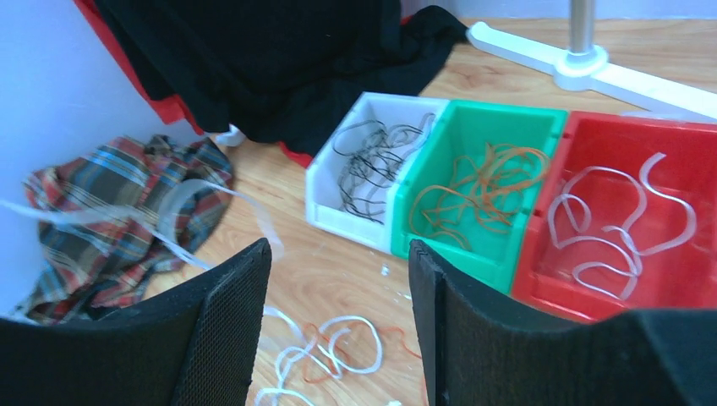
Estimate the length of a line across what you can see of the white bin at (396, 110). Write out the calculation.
True span ≈ 18.5 cm
Opposite edges: (339, 235), (393, 95)
Apparent span = √((393 − 339)² + (235 − 95)²) = 150 px
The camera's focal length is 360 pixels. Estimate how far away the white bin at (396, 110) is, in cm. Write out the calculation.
Distance from the camera = focal length × true span ÷ apparent span = 360 × 18.5 ÷ 150 = 44.4 cm
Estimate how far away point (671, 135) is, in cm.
30.2
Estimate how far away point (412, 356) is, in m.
0.34
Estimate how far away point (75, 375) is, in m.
0.05
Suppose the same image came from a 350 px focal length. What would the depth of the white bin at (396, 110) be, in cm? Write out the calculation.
Distance from the camera = focal length × true span ÷ apparent span = 350 × 18.5 ÷ 150 = 43.2 cm
